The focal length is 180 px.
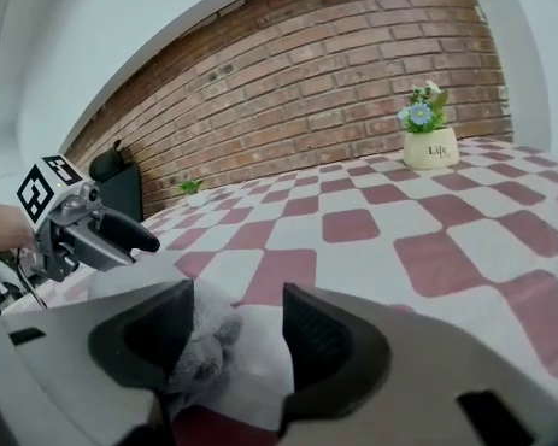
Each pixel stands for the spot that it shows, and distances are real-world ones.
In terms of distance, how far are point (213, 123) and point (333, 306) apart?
29.36 inches

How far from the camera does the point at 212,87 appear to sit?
55.0 cm

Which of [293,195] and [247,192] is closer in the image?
[293,195]

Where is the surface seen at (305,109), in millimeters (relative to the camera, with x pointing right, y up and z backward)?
(103, 378, -549)

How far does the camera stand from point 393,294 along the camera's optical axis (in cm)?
13.6

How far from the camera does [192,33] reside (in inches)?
17.24

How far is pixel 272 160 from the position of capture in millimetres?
654

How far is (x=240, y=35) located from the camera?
0.44 meters

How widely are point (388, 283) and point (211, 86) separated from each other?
2.564 ft

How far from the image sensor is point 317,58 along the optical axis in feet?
1.51

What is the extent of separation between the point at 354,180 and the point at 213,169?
0.56 meters

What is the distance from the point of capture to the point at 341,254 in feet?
0.64

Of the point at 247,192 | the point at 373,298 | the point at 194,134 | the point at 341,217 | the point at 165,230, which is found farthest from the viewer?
the point at 194,134

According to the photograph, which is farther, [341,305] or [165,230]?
[165,230]

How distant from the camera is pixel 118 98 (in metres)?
0.61

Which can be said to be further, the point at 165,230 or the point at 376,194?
the point at 165,230

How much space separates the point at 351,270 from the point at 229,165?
64.8 centimetres

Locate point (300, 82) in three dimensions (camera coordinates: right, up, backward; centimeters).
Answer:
(9.2, 46.0, -50.8)

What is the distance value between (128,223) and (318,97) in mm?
635

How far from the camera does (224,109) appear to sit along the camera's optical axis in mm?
587

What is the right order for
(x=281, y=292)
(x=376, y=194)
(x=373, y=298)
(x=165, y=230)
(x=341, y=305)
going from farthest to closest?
(x=165, y=230) → (x=376, y=194) → (x=281, y=292) → (x=373, y=298) → (x=341, y=305)

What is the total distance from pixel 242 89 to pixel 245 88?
0.033 ft

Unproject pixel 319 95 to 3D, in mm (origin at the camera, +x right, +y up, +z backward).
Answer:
(152, 411, -520)
